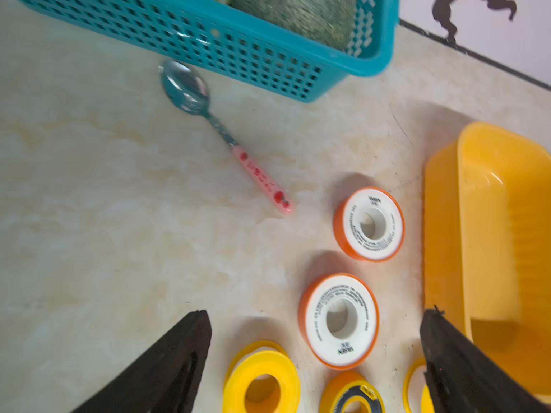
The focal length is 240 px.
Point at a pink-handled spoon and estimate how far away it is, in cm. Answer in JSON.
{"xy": [223, 131], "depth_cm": 23.4}
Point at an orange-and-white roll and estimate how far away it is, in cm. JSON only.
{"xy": [339, 320], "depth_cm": 22.8}
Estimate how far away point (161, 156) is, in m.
0.217
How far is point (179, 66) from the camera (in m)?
0.227
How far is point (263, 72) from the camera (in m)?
0.226
